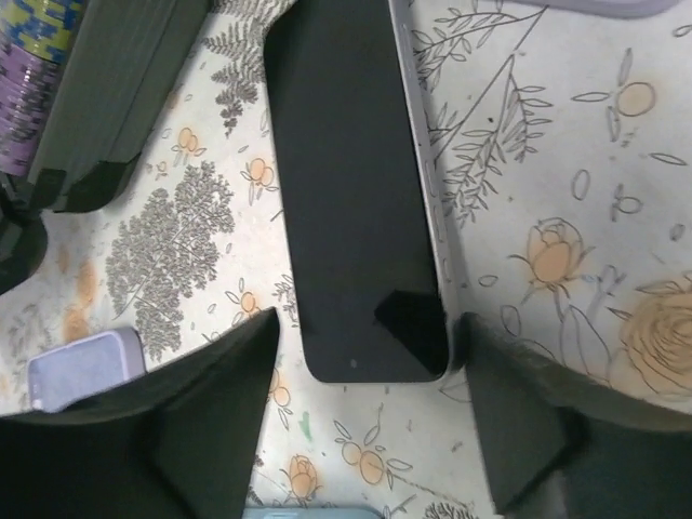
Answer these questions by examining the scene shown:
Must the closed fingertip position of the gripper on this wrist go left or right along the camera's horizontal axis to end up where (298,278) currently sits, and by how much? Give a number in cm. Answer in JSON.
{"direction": "left", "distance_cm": 2.5}

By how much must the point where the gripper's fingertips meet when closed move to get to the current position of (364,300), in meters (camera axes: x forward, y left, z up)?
(0.015, -0.001, 0.006)

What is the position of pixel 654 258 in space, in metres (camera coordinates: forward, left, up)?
(0.118, -0.082, 0.000)

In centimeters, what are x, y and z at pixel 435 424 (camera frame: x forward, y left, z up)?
(15.9, -3.1, -5.7)

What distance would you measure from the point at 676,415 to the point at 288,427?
0.163 metres

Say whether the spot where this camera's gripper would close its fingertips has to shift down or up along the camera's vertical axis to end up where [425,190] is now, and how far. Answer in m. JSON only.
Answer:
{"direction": "up", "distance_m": 0.042}

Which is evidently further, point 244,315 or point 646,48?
point 244,315

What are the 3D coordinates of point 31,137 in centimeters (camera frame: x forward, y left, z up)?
(23.9, 15.6, 6.0)

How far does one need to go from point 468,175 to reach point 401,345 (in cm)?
6.0

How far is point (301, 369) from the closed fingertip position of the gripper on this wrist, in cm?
6.1

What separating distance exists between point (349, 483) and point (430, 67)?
159 mm

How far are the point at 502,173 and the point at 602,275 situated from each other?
42 millimetres

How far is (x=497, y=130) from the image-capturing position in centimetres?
14.4

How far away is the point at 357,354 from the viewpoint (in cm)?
16.7

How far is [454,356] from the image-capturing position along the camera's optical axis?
0.141 m

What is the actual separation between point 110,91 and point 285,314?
137 mm

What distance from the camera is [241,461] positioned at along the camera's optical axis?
4.62 inches

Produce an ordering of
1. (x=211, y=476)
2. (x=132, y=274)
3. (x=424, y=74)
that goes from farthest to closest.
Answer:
(x=132, y=274) > (x=424, y=74) > (x=211, y=476)

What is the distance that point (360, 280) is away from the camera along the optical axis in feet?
0.540

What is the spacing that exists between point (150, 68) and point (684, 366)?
0.246 meters

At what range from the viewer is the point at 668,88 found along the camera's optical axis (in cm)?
11.5

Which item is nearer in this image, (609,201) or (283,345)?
(609,201)

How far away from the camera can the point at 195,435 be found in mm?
88

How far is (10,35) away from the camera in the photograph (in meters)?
0.212

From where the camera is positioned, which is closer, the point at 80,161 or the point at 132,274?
the point at 80,161

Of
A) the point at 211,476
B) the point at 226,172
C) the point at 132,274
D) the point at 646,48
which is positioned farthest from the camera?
the point at 132,274

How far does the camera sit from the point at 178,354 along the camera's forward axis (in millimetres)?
255
